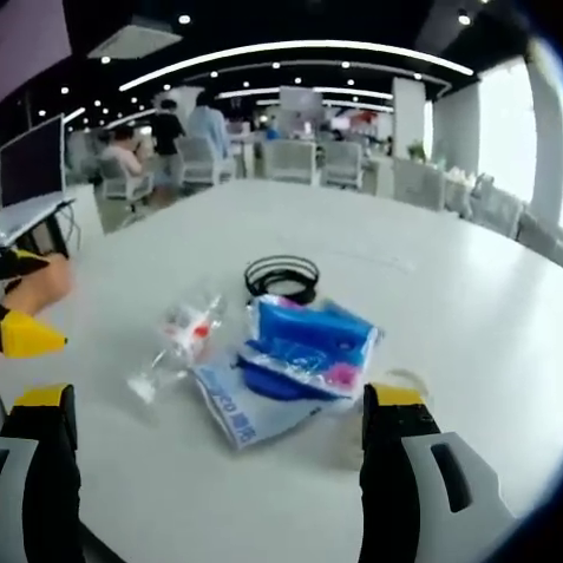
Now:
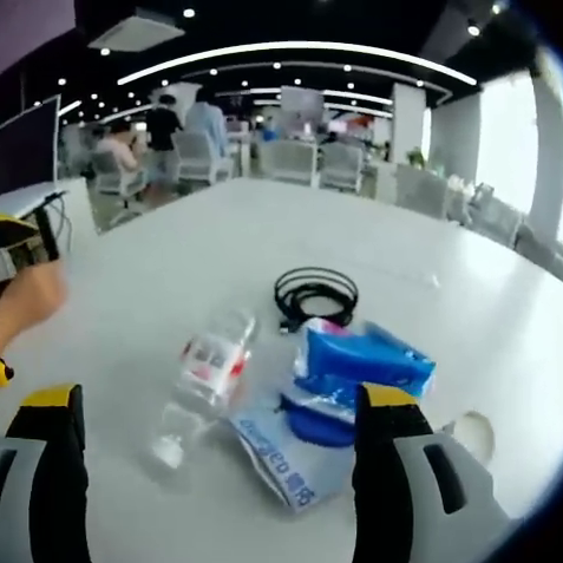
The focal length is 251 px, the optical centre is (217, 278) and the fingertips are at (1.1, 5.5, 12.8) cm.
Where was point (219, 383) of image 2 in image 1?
[185, 340]
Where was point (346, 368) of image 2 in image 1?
[292, 333]
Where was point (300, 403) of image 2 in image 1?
[251, 360]
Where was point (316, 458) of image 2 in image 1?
[262, 405]
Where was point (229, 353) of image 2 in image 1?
[194, 318]
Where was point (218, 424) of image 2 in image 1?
[186, 374]
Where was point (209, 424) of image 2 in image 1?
[179, 373]
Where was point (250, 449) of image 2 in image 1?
[205, 390]
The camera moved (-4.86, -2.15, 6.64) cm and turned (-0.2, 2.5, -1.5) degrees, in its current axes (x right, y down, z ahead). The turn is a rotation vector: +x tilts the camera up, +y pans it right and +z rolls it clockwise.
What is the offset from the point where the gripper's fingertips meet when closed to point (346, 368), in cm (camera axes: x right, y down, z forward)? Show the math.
In image 1: (292, 333)
Lens distortion: too large to triangulate
Estimated depth ~ 18.8 cm
Right of the camera ~ 11.2 cm
Down from the camera ~ 7.9 cm
From the fingertips = (right, down, depth) - fingertips = (11.2, 7.9, 18.8) - (1.1, 5.5, 12.8) = (10.1, 2.4, 6.0) cm
Between the fingers? no
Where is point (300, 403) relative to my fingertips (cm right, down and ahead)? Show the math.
In image 1: (251, 360)
Lens distortion: too large to triangulate
Estimated depth ~ 18.6 cm
Right of the camera ~ 7.0 cm
Down from the camera ~ 10.5 cm
From the fingertips = (right, down, depth) - fingertips = (7.0, 10.5, 18.6) - (1.1, 5.5, 12.8) = (5.9, 5.0, 5.8) cm
Between the fingers? no
